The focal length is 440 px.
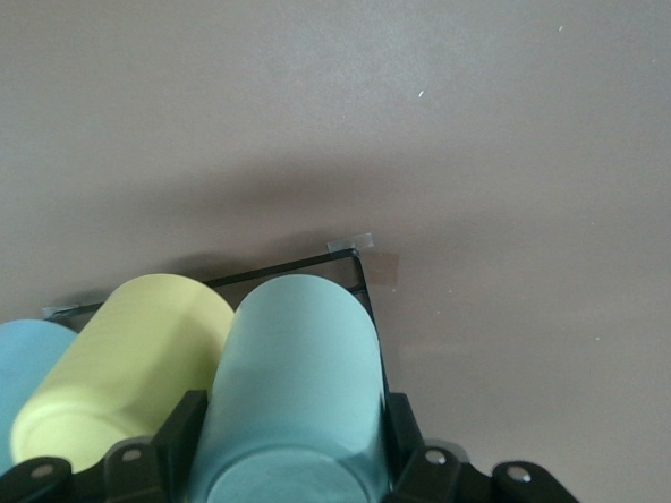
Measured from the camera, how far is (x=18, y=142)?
0.27m

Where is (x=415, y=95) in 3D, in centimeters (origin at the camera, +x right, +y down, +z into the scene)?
(4.9, -9.6, 27.2)

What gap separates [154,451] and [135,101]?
22.5 cm

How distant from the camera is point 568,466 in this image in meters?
0.36

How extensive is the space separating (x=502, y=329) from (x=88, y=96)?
12.53 inches

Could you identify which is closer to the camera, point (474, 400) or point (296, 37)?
point (296, 37)

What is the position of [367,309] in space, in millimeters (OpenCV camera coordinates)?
(23, 41, 310)

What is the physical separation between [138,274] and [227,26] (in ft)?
0.56

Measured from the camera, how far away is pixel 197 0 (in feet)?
0.83

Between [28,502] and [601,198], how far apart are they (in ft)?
1.08

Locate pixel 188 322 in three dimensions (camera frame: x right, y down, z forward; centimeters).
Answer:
(-6.5, 3.1, 19.1)

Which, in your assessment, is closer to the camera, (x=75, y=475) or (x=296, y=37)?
(x=75, y=475)

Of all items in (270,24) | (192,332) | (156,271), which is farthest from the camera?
(156,271)

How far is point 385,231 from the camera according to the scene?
0.30 meters

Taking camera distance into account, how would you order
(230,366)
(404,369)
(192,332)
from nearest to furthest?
(230,366)
(192,332)
(404,369)

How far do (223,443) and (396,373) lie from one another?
9.09 inches

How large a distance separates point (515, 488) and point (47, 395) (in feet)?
0.48

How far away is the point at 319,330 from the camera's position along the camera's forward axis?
0.15 metres

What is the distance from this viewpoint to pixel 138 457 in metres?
0.11

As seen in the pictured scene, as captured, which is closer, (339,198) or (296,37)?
(296,37)

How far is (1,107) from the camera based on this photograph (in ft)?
0.88

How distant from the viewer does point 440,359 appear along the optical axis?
32.6cm

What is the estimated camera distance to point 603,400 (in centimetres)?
34.0
